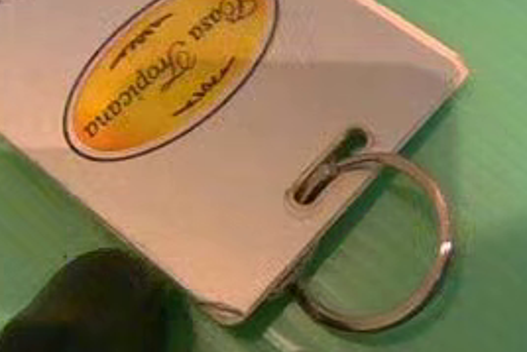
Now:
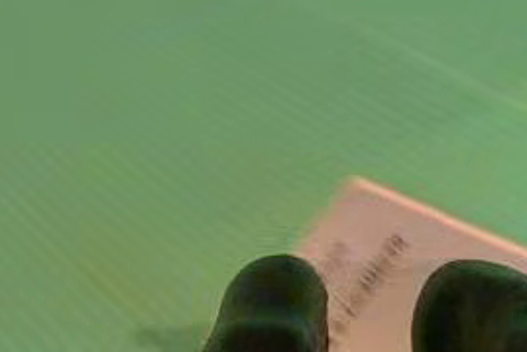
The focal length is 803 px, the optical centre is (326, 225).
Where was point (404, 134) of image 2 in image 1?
out of view
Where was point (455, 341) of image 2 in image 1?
on the gripper
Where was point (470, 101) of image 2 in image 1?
out of view
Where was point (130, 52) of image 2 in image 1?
out of view
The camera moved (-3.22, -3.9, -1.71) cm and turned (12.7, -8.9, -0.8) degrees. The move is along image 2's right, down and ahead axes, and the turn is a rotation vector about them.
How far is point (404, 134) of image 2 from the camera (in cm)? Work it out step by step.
Match in image 1: out of view, so can't triangulate
Depth: about 17.4 cm
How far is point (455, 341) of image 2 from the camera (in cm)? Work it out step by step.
Match in image 1: it moves with the camera, so can't triangulate
Depth: about 9.5 cm
